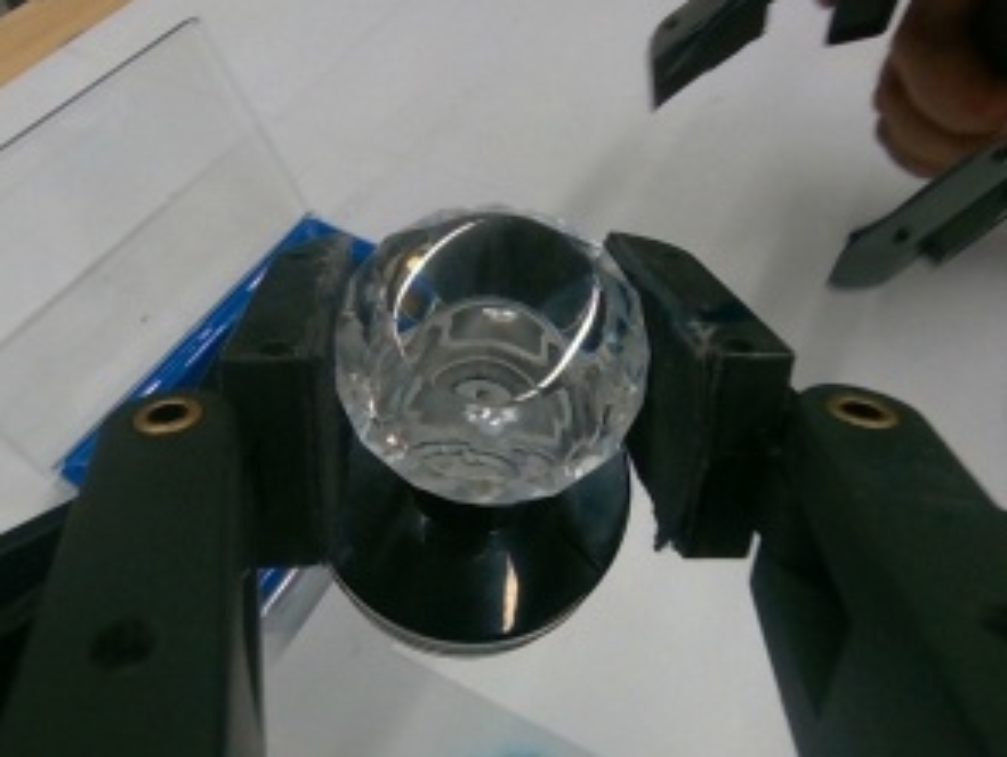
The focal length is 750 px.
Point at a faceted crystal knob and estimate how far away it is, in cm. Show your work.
Pixel: (491, 327)
Endpoints: (491, 210), (491, 501)
Apparent span = 501 - 210 = 291 px
Real span ~ 3.8 cm
Distance = focal length * real span / apparent span = 750 * 3.8 / 291 = 9.8 cm
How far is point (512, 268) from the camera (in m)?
0.100
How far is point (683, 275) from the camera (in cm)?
9.9
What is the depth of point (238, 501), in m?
0.067
